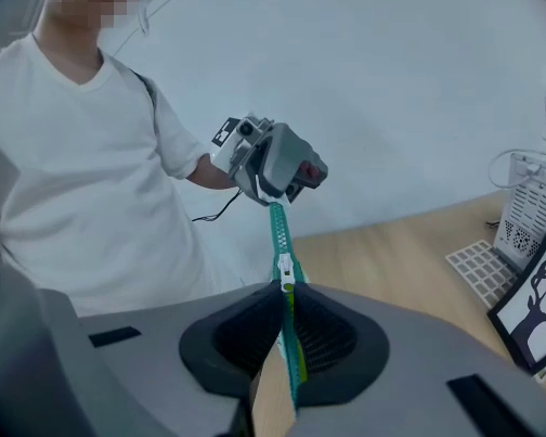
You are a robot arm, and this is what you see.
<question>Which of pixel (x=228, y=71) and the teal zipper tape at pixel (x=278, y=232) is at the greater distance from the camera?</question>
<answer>Probably pixel (x=228, y=71).</answer>
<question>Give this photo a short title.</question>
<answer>Two grippers holding a zipper</answer>
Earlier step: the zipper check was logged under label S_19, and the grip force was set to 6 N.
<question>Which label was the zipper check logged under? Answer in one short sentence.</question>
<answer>The zipper check was logged under label S_19.</answer>
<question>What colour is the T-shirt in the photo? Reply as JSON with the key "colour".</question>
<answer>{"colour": "white"}</answer>
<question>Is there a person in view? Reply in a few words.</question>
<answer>Yes, there is.</answer>
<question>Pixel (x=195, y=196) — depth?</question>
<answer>82.5 cm or so.</answer>
